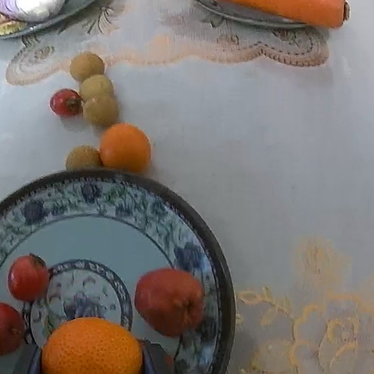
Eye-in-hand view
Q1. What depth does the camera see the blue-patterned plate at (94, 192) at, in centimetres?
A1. 20.5

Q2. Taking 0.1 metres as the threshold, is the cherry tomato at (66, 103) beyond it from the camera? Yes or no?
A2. Yes.

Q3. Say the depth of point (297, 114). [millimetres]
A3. 240

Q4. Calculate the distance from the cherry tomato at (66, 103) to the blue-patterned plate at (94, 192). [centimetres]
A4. 8.2

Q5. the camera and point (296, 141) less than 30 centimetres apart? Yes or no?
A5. Yes.

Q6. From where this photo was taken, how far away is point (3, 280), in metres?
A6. 0.187

